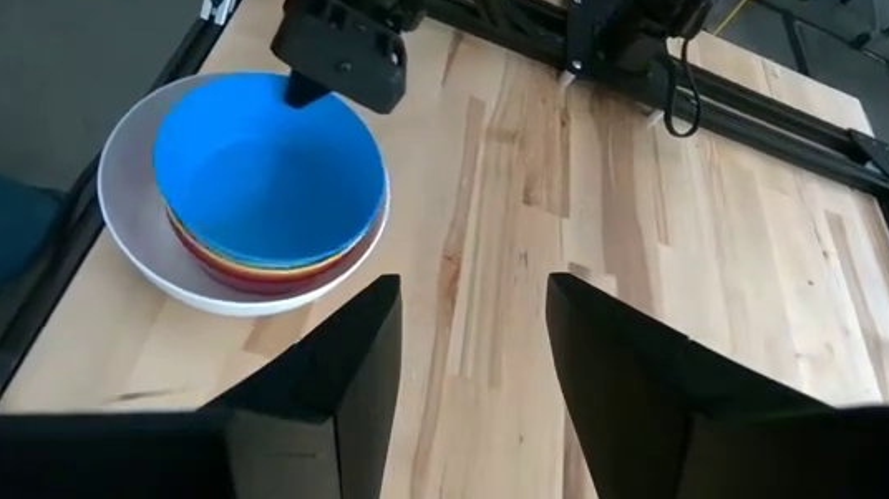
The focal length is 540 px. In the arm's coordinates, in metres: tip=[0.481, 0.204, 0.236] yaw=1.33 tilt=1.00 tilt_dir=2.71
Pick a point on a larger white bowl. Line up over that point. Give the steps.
Larger white bowl: pixel (140, 261)
Where the gripper would land: (328, 476)
Gap right in the image ≈ -0.112 m
Gap up in the image ≈ 0.083 m
Image right, in the arm's axes = (cos(yaw), sin(yaw)) = (cos(1.33), sin(1.33)) = (0.238, 0.971)
Image up, in the arm's axes = (-sin(yaw), cos(yaw)) = (-0.971, 0.238)
Move = gap right × image right + gap up × image up = -0.112 × (0.238, 0.971) + 0.083 × (-0.971, 0.238) = (-0.107, -0.089) m
New position = tip + move = (0.481, 0.204) + (-0.107, -0.089) = (0.374, 0.115) m
Distance to move = √((-0.107)² + (-0.089)²) = 0.139 m
Lined up already (within 0.02 m)? 0.139 ≥ 0.02, so no
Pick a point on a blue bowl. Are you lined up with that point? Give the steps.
Blue bowl: pixel (264, 166)
Where the gripper would land: (328, 476)
Gap right in the image ≈ -0.064 m
Gap up in the image ≈ 0.160 m
Image right, in the arm's axes = (cos(yaw), sin(yaw)) = (cos(1.33), sin(1.33)) = (0.238, 0.971)
Image up, in the arm's axes = (-sin(yaw), cos(yaw)) = (-0.971, 0.238)
Move = gap right × image right + gap up × image up = -0.064 × (0.238, 0.971) + 0.160 × (-0.971, 0.238) = (-0.171, -0.024) m
New position = tip + move = (0.481, 0.204) + (-0.171, -0.024) = (0.310, 0.180) m
Distance to move = √((-0.171)² + (-0.024)²) = 0.173 m
Lined up (within 0.02 m)? 0.173 ≥ 0.02, so no
